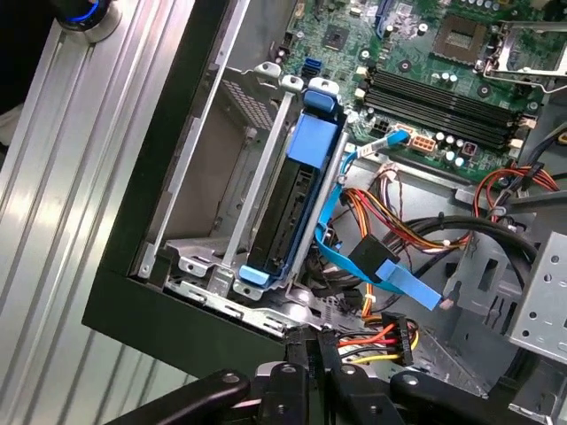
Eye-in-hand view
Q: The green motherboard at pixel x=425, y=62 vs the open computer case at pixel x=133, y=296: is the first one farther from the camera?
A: yep
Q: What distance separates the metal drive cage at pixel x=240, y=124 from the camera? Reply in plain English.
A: The metal drive cage at pixel x=240, y=124 is at a depth of 32.7cm.
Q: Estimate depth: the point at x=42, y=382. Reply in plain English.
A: From the viewpoint of this photo, the point at x=42, y=382 is 38.9cm away.
